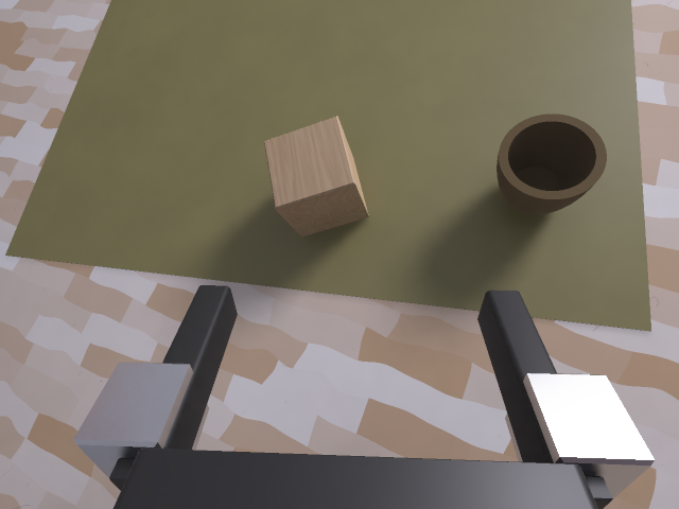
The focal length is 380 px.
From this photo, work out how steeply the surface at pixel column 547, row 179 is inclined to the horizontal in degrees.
0 deg
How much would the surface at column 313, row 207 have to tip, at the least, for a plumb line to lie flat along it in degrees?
0 deg
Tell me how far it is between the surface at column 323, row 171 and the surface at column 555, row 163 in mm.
137 mm
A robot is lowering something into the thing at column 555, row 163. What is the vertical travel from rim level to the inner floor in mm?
35 mm
